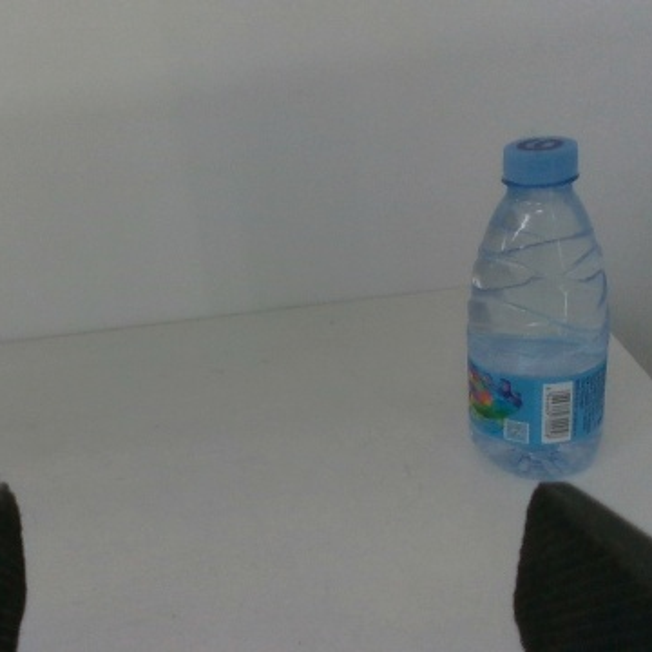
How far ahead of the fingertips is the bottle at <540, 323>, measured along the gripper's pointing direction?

25.6 centimetres

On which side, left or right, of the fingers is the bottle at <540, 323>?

right

